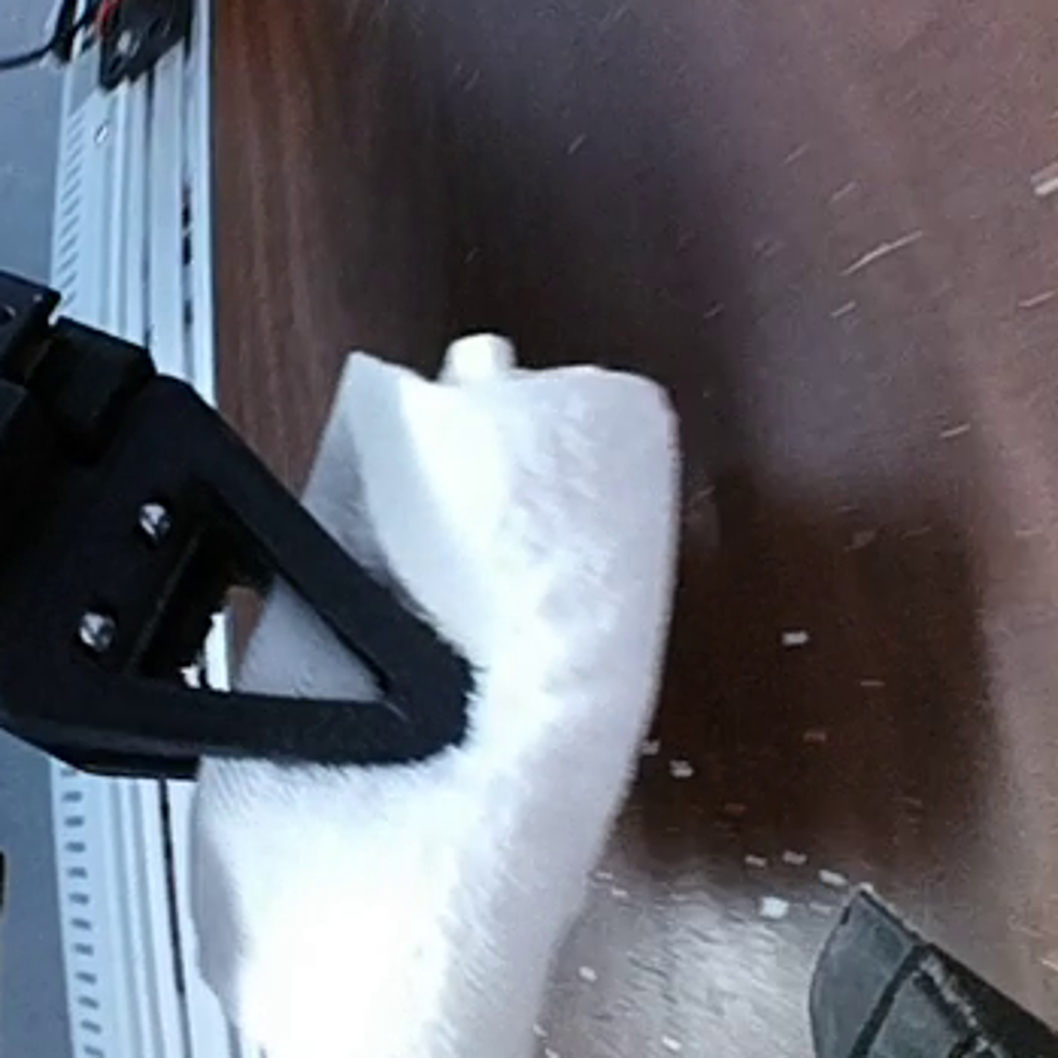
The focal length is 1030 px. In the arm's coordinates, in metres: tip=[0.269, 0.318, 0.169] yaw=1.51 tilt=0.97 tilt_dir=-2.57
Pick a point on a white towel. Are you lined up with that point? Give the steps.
White towel: pixel (386, 910)
Going straight down, the gripper lands at: (835, 852)
Offset right in the image ≈ -0.037 m
Offset up in the image ≈ 0.003 m
Image right, in the arm's axes = (cos(yaw), sin(yaw)) = (cos(1.51), sin(1.51)) = (0.061, 0.998)
Image up, in the arm's axes = (-sin(yaw), cos(yaw)) = (-0.998, 0.061)
Move = offset right · image right + offset up · image up = -0.037 · (0.061, 0.998) + 0.003 · (-0.998, 0.061) = (-0.005, -0.037) m
Target = tip + move = (0.269, 0.318) + (-0.005, -0.037) = (0.264, 0.281) m
Length of the move = √((-0.005)² + (-0.037)²) = 0.037 m
Lined up (within 0.02 m)? 0.037 ≥ 0.02, so no
